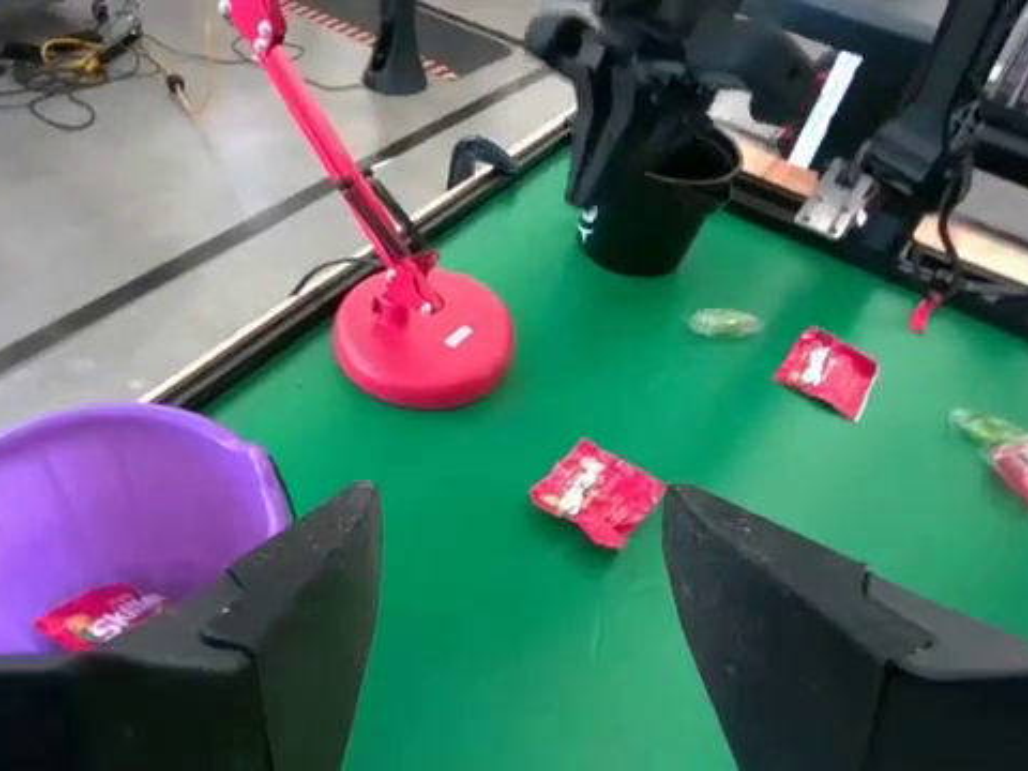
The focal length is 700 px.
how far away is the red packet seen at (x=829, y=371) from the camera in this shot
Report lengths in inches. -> 23.7
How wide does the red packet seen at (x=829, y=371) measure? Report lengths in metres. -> 0.072
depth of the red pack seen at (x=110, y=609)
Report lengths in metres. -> 0.351
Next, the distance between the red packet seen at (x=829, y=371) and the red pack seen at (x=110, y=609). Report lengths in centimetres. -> 57.4
